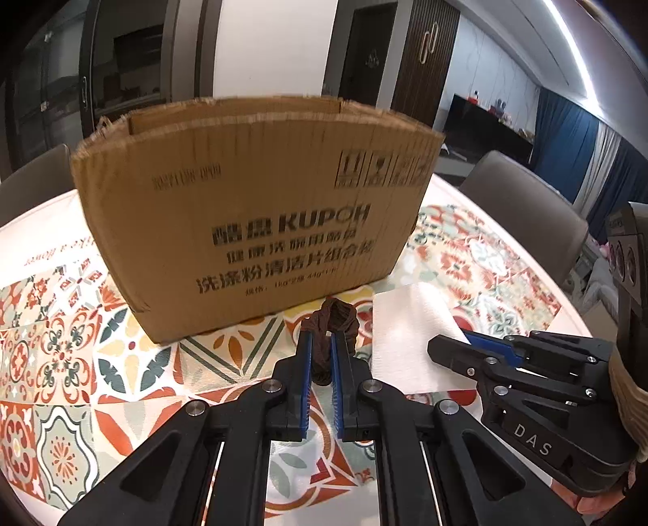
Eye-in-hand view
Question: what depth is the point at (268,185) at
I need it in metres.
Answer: I'd estimate 0.116 metres.

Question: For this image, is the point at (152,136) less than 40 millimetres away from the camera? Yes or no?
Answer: no

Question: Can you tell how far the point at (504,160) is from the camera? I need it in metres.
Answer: 0.472 metres from the camera.

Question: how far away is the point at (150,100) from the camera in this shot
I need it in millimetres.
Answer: Its depth is about 1827 millimetres.

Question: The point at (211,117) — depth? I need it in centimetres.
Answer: Estimated at 18.2 centimetres.

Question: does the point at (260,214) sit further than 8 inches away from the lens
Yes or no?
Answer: no

